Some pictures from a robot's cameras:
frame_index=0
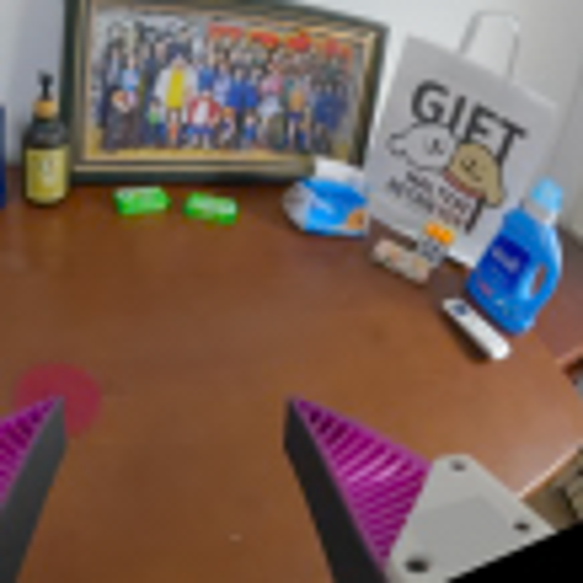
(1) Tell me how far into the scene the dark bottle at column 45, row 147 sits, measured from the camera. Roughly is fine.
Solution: 58 centimetres
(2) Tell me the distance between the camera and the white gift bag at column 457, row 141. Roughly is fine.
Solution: 76 centimetres
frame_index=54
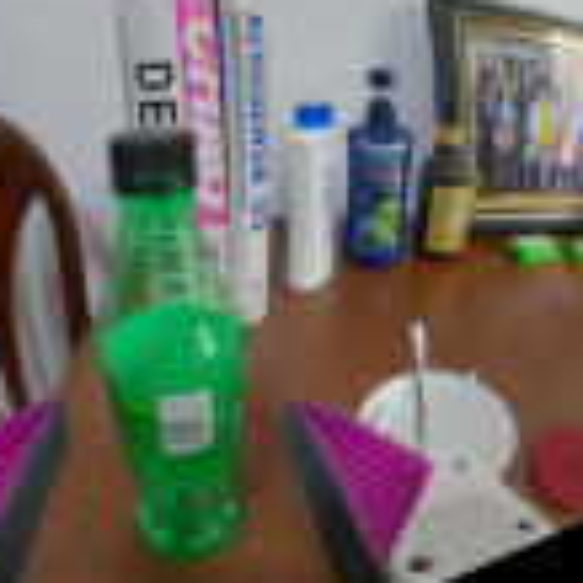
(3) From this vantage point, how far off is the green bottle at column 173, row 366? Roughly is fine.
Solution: 16 centimetres
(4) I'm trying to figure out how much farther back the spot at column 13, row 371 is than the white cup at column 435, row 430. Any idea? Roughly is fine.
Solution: 37 centimetres
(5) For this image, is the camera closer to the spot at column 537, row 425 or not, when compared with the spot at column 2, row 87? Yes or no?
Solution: Yes
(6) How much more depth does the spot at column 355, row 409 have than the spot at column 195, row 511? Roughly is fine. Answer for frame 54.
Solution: 16 centimetres
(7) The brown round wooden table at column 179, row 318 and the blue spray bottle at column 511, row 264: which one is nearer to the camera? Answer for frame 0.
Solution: The brown round wooden table
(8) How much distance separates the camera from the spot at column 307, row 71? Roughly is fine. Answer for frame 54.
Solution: 63 centimetres
